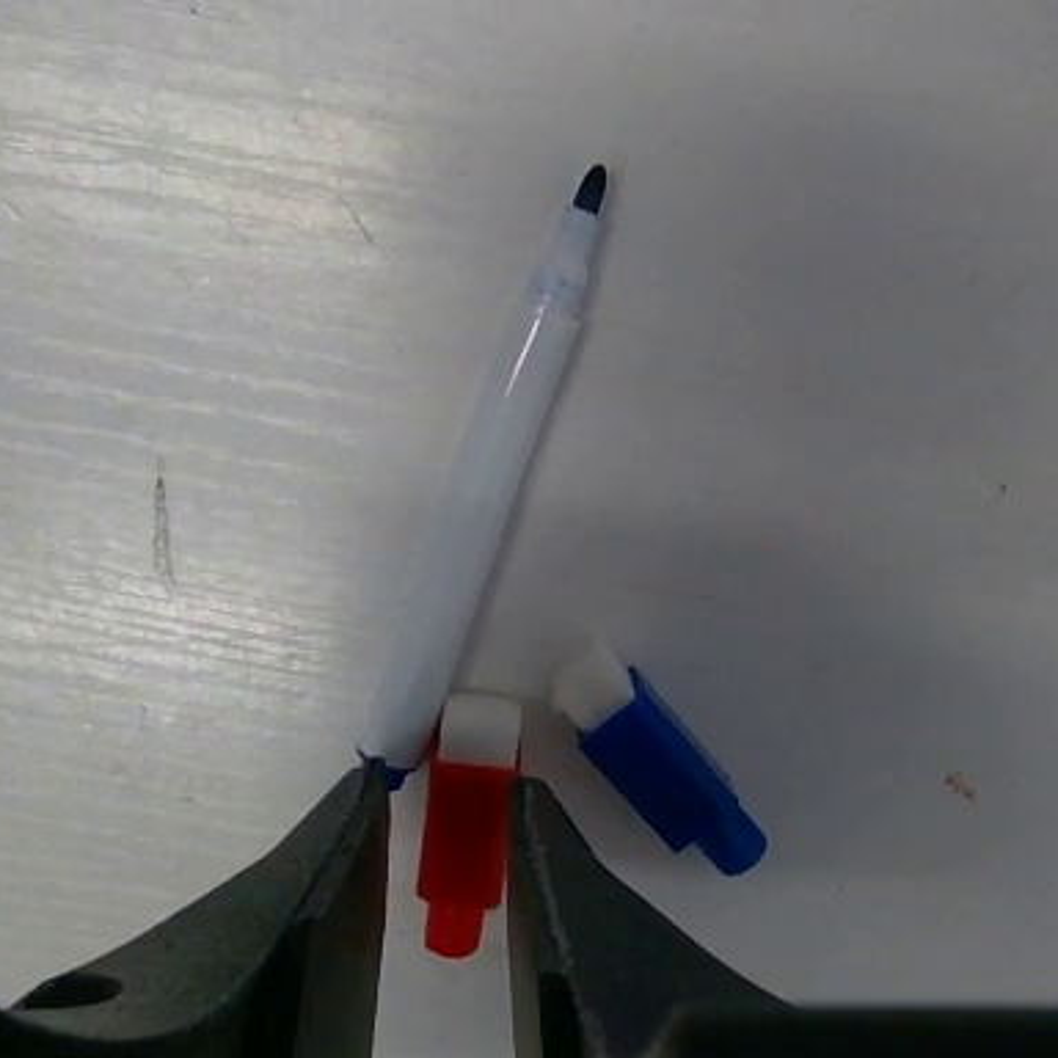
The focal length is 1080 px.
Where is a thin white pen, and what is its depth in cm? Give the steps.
Location: (461, 544)
Opposite edges: (383, 760), (597, 167)
Size in pixels = √((597 - 383)² + (760 - 167)²) = 630 px
Physical size ≈ 8.6 cm
Depth = focal length × physical size / size in pixels = 1080 × 8.6 / 630 = 14.7 cm
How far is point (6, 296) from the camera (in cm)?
14.1
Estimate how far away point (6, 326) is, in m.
0.14
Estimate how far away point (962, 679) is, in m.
0.16
